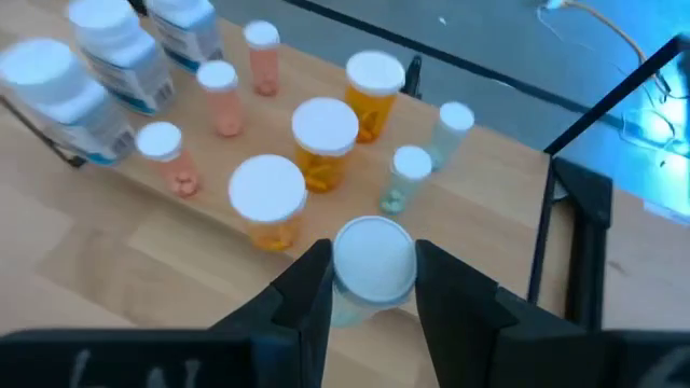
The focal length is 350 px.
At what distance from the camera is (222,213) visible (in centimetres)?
27.0

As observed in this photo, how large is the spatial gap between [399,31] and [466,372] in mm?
1874

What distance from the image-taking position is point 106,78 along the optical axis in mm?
262

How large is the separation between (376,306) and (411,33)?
1.855m

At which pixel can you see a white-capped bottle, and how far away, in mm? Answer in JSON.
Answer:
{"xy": [374, 259], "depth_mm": 99}

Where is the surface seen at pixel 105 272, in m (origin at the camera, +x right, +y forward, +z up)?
(-0.195, 0.285, -0.066)

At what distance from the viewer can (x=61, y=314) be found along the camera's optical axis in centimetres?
26.7

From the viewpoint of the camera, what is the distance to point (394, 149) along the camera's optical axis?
31.0 cm

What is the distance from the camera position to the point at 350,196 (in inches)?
11.22

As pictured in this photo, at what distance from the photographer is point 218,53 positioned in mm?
323

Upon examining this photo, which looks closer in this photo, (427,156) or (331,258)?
(331,258)

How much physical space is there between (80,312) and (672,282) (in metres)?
0.491

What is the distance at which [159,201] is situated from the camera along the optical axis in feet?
1.045

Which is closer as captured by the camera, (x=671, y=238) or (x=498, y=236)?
(x=498, y=236)

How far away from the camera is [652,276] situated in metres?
0.302

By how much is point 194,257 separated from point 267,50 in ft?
0.600

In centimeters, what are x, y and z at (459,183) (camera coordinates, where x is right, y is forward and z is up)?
(10.0, 29.9, 0.6)

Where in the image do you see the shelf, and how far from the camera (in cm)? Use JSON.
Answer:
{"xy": [232, 160], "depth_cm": 29.3}

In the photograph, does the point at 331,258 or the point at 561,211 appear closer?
the point at 331,258
